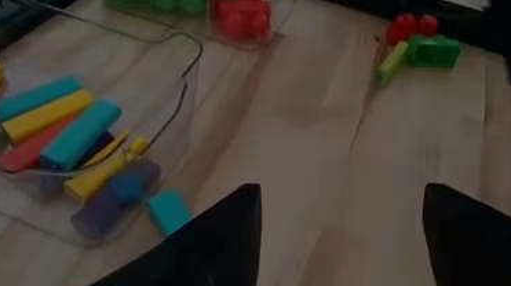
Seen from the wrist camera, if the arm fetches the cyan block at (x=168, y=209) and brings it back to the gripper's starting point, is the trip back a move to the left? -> no
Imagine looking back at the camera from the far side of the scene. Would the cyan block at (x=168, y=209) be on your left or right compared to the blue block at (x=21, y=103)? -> left
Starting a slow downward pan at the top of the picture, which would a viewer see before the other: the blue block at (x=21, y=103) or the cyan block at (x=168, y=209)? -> the blue block
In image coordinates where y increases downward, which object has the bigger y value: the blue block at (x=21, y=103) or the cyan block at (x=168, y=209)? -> the cyan block
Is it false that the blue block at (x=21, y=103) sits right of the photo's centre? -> yes
